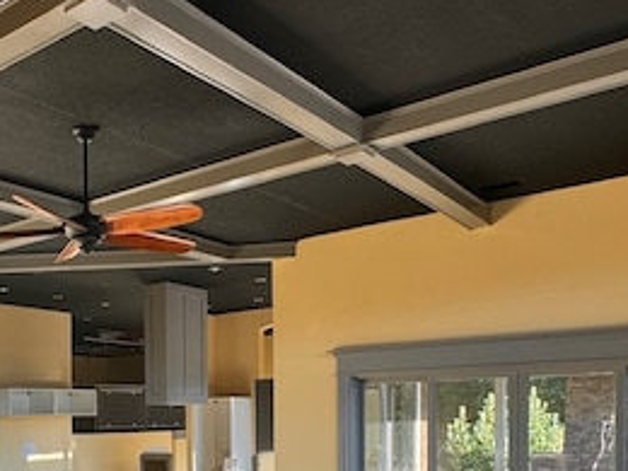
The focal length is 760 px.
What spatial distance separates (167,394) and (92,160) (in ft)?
13.6

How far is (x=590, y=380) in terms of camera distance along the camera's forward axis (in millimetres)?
5976

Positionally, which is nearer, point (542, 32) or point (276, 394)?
point (542, 32)

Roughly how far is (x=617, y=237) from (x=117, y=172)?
11.9 ft

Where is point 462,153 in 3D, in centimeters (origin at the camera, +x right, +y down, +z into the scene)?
(92, -50, 526)

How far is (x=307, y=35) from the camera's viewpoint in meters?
3.53

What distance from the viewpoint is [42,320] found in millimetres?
10175

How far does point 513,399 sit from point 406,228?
1.68 m

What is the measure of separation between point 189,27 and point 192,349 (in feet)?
19.8

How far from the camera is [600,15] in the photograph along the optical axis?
360 centimetres

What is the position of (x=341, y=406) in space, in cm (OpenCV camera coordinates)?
(23, 155, 676)

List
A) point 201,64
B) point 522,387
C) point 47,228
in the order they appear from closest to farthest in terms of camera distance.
point 201,64, point 47,228, point 522,387

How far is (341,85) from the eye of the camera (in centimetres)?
410

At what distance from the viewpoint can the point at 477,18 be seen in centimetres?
353

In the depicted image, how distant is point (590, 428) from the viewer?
233 inches

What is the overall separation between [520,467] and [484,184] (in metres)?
2.19

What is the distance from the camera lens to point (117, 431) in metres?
11.1

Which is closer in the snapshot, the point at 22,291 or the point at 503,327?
the point at 503,327

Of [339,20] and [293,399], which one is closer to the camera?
[339,20]

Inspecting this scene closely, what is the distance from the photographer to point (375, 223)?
22.8 feet

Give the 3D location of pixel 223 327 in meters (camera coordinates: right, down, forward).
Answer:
(-1.44, 1.45, 11.62)

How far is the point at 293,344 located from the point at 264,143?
2848mm

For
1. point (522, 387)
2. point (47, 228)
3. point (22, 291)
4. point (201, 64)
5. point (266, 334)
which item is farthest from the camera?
point (266, 334)
